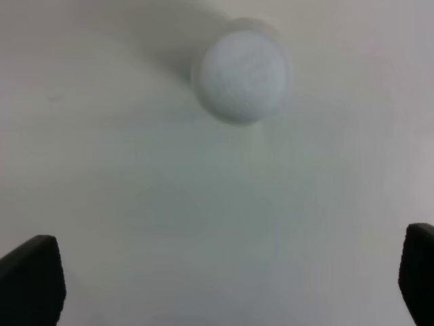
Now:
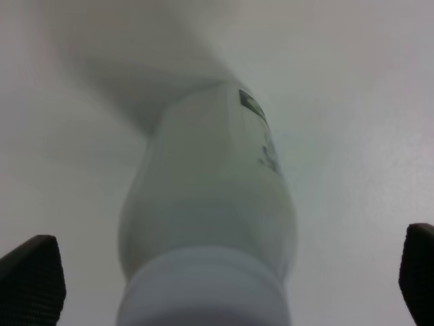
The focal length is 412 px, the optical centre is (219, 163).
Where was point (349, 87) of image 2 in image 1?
[322, 10]
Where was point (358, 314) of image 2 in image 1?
[401, 190]
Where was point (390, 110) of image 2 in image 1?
[356, 16]
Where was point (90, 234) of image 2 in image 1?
[179, 176]
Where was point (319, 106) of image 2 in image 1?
[306, 30]
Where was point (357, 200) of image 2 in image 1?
[360, 91]
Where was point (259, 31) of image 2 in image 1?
out of view
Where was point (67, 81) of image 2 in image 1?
[140, 66]
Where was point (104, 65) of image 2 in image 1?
[160, 48]
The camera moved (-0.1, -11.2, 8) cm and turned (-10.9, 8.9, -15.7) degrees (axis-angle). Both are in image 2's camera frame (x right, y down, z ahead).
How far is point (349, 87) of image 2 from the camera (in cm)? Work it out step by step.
Match in image 1: (322, 10)
Lens distortion: small
Without the rotation = (322, 10) rotated by (10.9, -8.9, 15.7) degrees = (313, -51)
Disparity in y = -51 - 87 = -138 px
Pixels from centre = -51 - 163 = -214 px
Depth = (focal length * move down - pixels from centre * move ahead) / disparity = (412 * (-11.2) - (-214) * 8) / (-138) = (-4614.4 - (-1712)) / (-138) = -2902.4 / (-138) = 21.0 cm
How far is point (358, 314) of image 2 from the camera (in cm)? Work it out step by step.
Match in image 1: (401, 190)
Lens distortion: small
Without the rotation = (401, 190) rotated by (10.9, -8.9, 15.7) degrees = (326, 150)
Disparity in y = 150 - 314 = -164 px
Pixels from centre = 150 - 163 = -13 px
Depth = (focal length * move down - pixels from centre * move ahead) / disparity = (412 * (-11.2) - (-13) * 8) / (-164) = (-4614.4 - (-104)) / (-164) = -4510.4 / (-164) = 27.5 cm
